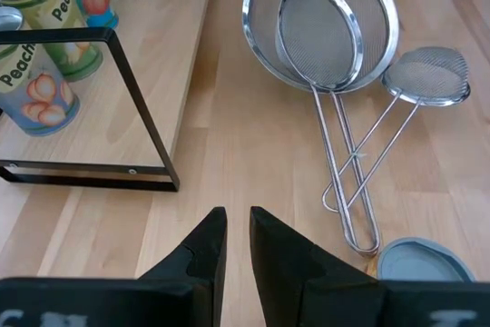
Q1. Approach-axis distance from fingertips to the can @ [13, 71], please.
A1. 16.2 centimeters

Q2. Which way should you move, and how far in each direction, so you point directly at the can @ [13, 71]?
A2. Left 17.6 centimeters, up 4.7 centimeters

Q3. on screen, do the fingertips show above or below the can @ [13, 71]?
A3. Below

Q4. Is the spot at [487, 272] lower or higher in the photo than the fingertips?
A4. Lower

